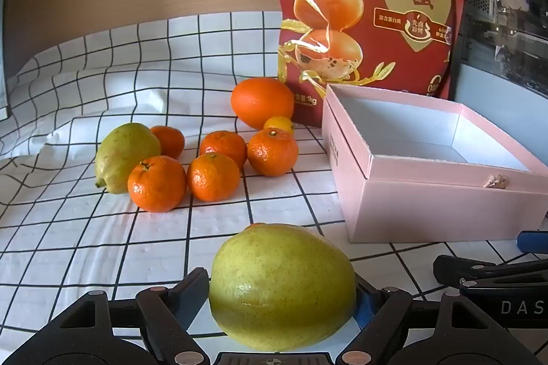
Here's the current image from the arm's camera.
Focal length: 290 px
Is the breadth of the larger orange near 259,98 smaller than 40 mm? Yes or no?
no
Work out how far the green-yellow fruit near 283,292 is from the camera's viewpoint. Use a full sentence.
The photo places the green-yellow fruit near 283,292 at a depth of 98 mm.
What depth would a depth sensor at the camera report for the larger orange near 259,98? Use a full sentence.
The camera's distance to the larger orange near 259,98 comes out to 317 mm.
